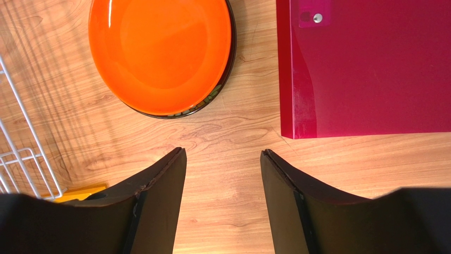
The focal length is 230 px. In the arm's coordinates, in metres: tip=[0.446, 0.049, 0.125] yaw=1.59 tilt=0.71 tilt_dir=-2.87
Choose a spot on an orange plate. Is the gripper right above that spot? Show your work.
Orange plate: at (160, 40)
Going straight down, the gripper lands at: (243, 123)
Offset right in the picture ≈ -0.088 m
Offset up in the picture ≈ 0.090 m
Picture right, in the arm's axes = (cos(yaw), sin(yaw)) = (cos(1.59), sin(1.59)) = (-0.019, 1.000)
Picture up, in the arm's axes = (-sin(yaw), cos(yaw)) = (-1.000, -0.019)
Move = offset right * picture right + offset up * picture up = -0.088 * (-0.019, 1.000) + 0.090 * (-1.000, -0.019) = (-0.088, -0.090) m
New position = tip + move = (0.446, 0.049) + (-0.088, -0.090) = (0.358, -0.041) m
Distance to move = sqrt((-0.088)^2 + (-0.090)^2) = 0.126 m
Lined up (within 0.02 m)? 0.126 >= 0.02, so no
